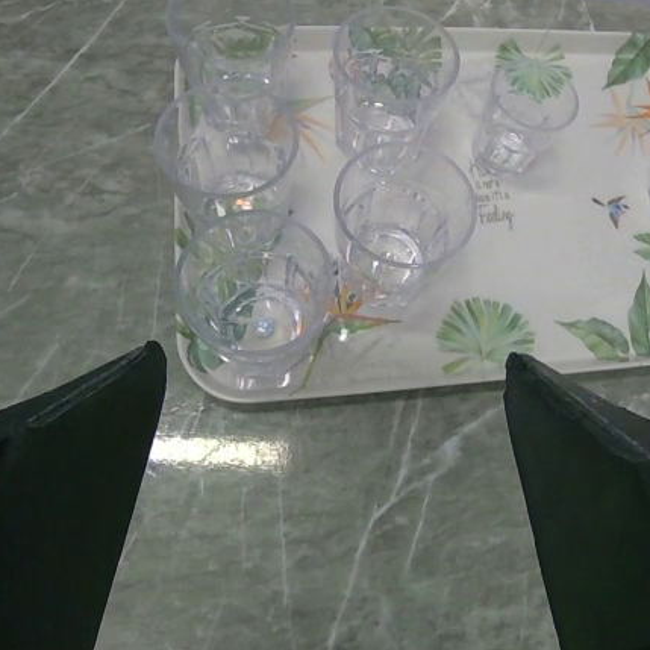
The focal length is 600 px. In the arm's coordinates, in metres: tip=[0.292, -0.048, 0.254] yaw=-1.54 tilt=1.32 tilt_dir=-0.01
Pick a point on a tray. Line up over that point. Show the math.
Tray: pixel (543, 281)
Going straight down, the gripper lands at: (288, 485)
Error right in the image ≈ 0.177 m
Error up in the image ≈ 0.149 m
Image right, in the arm's axes = (cos(yaw), sin(yaw)) = (cos(-1.54), sin(-1.54)) = (0.031, -1.000)
Image up, in the arm's axes = (-sin(yaw), cos(yaw)) = (1.000, 0.031)
Move = error right · image right + error up · image up = 0.177 · (0.031, -1.000) + 0.149 · (1.000, 0.031) = (0.154, -0.172) m
Goal = tip + move = (0.292, -0.048) + (0.154, -0.172) = (0.446, -0.220) m
Length of the move = √(0.154² + (-0.172)²) = 0.231 m
Already lined up (within 0.02 m)? 0.231 ≥ 0.02, so no
